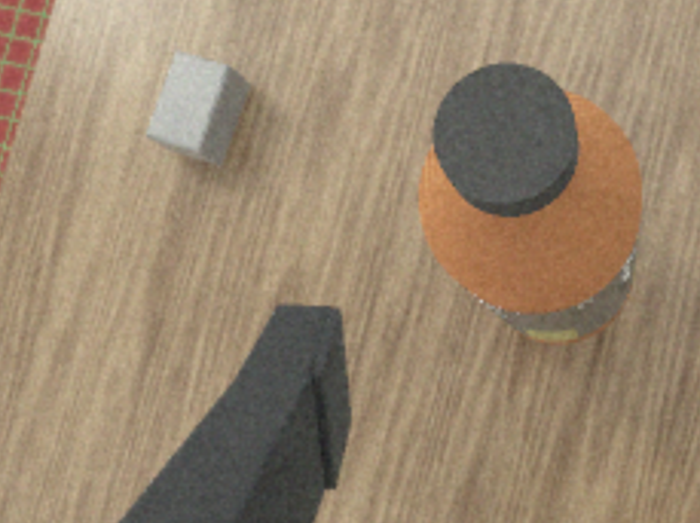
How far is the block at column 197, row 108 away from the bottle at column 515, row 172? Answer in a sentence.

I'd say 223 mm.

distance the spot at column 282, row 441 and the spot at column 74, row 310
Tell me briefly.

Close to 310 mm.

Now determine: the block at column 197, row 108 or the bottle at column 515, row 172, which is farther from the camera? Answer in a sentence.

The block is farther.

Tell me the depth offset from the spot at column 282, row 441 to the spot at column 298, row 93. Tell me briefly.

by 279 mm

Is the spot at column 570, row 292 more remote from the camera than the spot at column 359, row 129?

nope

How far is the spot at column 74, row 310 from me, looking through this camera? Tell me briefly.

About 411 mm.

